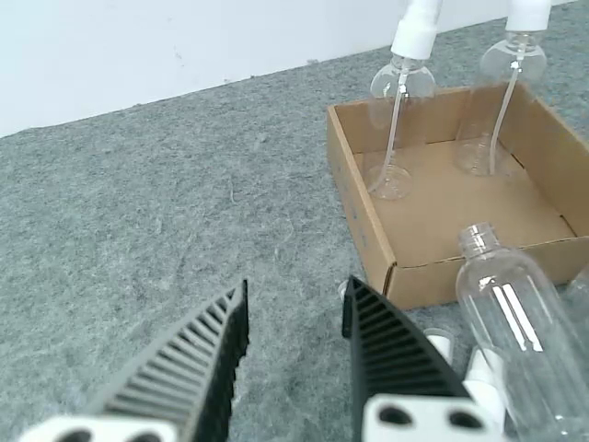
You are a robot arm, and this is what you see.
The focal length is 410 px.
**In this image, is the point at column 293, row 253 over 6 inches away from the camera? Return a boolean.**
True

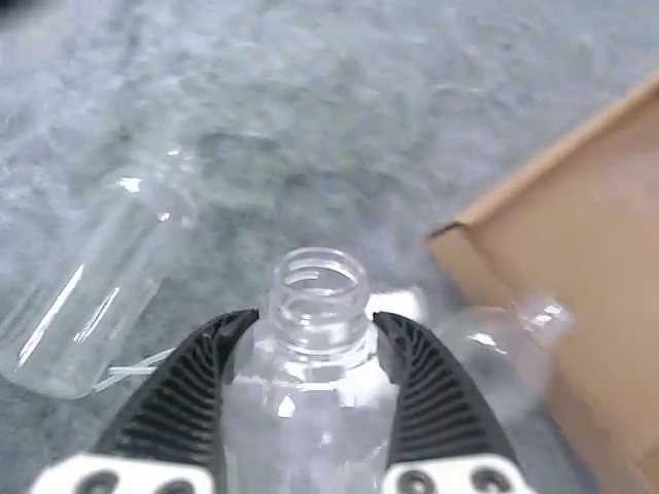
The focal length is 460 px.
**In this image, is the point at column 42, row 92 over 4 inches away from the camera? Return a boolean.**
True

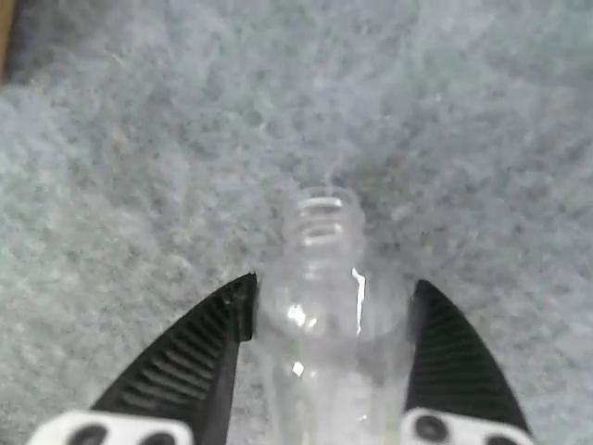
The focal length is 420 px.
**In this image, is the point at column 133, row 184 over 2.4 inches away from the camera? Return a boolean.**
True

